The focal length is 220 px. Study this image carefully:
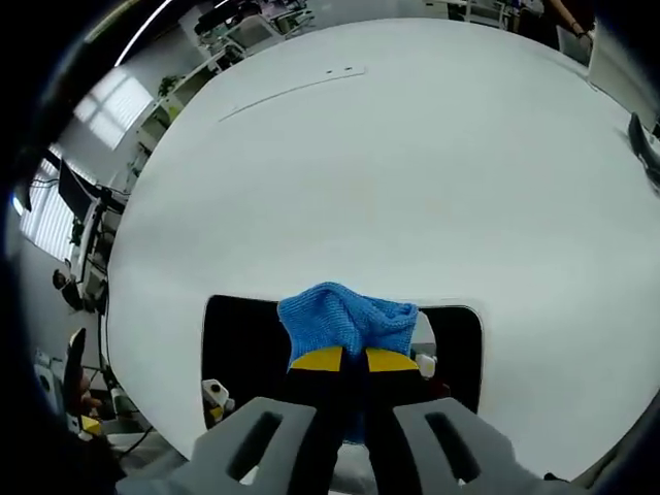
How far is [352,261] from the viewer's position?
6.16 inches

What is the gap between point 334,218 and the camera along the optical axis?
17.2 centimetres

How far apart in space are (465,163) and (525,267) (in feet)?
0.337

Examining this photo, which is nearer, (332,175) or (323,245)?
(323,245)

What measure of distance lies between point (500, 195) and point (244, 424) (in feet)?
0.696

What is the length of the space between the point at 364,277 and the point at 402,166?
0.335 feet

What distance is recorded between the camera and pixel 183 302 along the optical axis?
0.190 m

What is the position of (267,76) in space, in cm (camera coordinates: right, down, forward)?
(-16.9, -39.5, 35.0)

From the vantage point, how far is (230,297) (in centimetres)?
17.0

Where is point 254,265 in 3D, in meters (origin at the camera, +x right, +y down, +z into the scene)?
(-0.077, 0.013, 0.178)

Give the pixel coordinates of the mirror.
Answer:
[245,345]

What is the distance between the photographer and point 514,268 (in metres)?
0.122

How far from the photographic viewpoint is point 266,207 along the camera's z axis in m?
0.197

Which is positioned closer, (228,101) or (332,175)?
(332,175)

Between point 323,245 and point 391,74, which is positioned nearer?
point 323,245

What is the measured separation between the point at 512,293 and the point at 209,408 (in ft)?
0.909

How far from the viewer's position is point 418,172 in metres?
0.168

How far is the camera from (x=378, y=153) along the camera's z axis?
0.185 meters

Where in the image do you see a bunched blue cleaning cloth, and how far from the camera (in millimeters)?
(349, 318), 105 millimeters
